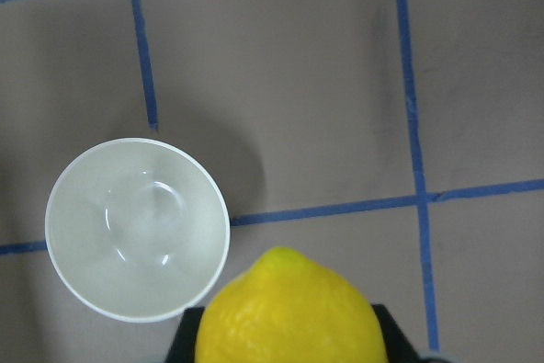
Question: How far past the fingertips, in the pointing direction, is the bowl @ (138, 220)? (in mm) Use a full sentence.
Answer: Looking down the gripper's axis, the fingertips are behind the bowl @ (138, 220) by 253 mm.

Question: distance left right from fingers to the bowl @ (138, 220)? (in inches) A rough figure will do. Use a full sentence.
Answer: Seen from the wrist camera, the bowl @ (138, 220) is offset from the fingertips by 5 in to the left.

